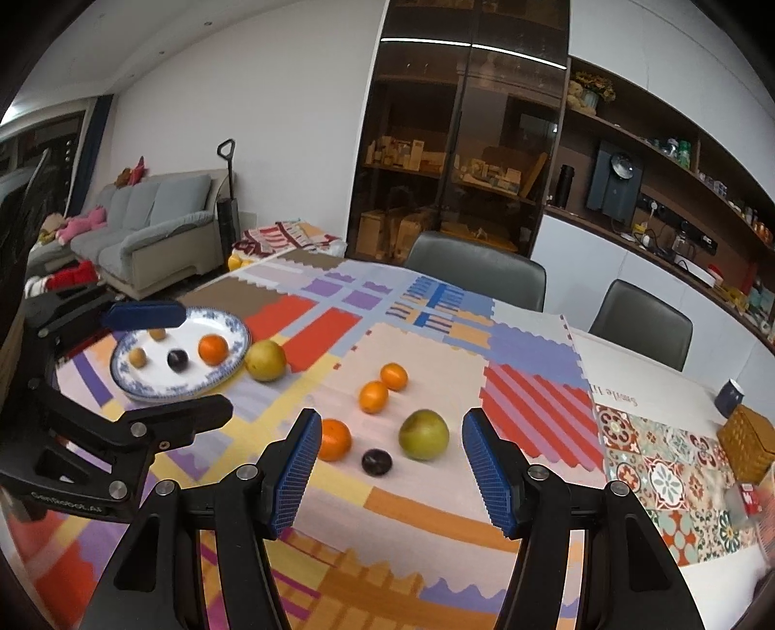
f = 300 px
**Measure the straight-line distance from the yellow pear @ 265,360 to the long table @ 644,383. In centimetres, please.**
70.2 centimetres

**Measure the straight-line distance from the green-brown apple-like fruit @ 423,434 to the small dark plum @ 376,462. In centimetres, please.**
4.9 centimetres

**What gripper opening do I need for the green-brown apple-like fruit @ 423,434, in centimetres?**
4.8 centimetres

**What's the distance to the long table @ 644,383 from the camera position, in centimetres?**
46.3 centimetres

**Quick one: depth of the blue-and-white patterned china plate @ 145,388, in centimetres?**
25.6 centimetres

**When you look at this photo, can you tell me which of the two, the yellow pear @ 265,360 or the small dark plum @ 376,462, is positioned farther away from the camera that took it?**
the yellow pear

